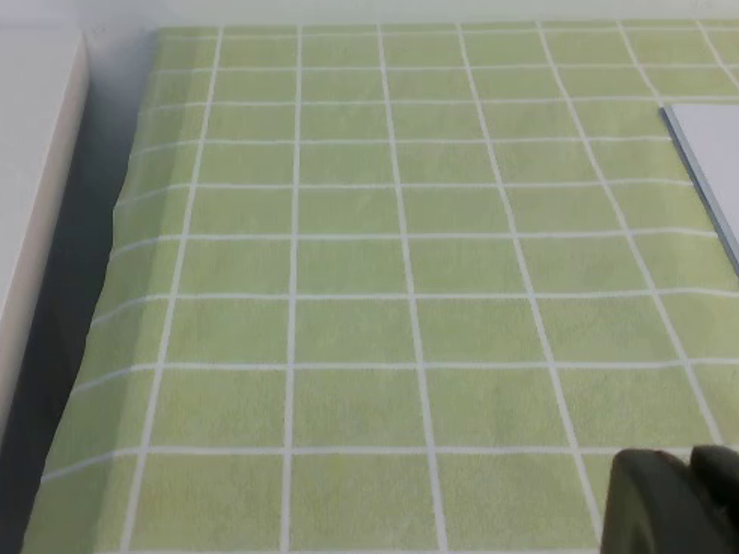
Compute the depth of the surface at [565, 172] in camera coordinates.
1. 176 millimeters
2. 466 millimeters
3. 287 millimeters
2

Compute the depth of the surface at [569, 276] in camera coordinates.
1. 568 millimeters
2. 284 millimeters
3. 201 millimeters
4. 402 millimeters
4

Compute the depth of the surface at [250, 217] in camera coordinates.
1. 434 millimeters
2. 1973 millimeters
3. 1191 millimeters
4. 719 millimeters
1

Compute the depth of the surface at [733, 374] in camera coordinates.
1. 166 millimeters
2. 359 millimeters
2

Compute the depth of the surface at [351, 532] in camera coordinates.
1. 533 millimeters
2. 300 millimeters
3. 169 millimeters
2

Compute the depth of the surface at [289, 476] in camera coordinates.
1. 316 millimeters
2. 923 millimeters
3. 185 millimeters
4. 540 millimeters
1

